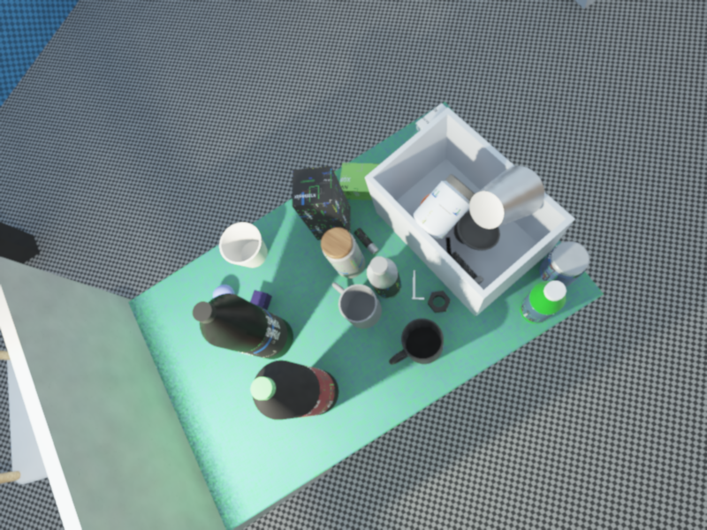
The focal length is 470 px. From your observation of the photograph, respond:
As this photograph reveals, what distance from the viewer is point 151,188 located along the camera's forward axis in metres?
2.214

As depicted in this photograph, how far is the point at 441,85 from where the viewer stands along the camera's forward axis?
210.0 cm

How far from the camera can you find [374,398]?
91.3 centimetres

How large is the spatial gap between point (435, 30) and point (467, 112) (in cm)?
46.1

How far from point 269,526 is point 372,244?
1.289 meters

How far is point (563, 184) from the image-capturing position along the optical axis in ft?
6.183

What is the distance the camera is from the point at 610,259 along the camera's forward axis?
5.827 ft

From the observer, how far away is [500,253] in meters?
0.945

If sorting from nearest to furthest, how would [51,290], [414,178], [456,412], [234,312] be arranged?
[234,312] < [51,290] < [414,178] < [456,412]

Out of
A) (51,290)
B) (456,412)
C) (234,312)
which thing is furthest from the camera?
(456,412)

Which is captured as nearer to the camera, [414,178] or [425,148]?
[425,148]

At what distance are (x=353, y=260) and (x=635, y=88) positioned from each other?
172.1cm

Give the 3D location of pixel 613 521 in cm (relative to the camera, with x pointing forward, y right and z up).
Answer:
(155.0, 85.2, -84.0)

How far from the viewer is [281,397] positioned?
668mm

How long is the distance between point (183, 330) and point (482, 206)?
673mm

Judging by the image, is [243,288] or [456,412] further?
[456,412]

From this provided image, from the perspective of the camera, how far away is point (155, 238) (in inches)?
84.10

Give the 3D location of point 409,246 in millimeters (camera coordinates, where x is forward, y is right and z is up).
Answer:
(973, 115, 39)

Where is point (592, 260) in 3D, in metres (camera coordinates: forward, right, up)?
(1.786, 0.901, 0.018)

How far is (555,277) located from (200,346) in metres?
0.720

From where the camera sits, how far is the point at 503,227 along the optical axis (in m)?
0.958

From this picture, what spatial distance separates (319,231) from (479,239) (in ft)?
1.044
